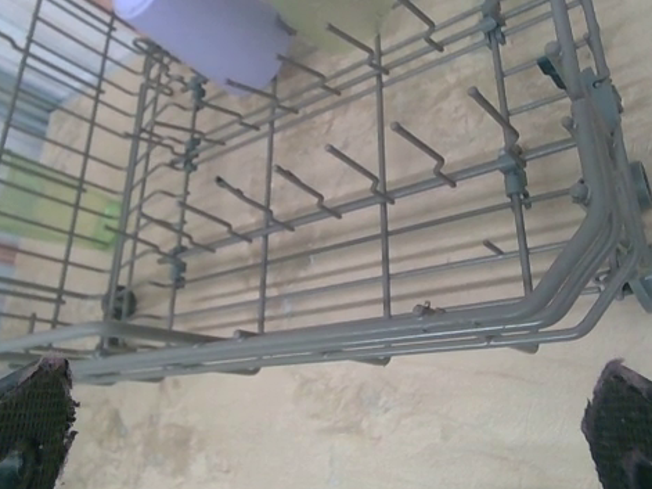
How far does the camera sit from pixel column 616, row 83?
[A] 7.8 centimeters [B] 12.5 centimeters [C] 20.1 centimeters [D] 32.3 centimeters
D
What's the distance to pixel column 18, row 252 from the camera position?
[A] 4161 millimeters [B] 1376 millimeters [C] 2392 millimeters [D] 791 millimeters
D
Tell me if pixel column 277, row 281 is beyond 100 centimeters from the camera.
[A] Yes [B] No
B
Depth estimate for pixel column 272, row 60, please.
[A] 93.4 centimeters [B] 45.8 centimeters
B
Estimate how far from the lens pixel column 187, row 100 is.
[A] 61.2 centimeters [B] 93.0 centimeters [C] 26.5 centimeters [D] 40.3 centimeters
A
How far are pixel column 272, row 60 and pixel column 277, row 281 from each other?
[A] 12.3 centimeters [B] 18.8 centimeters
B
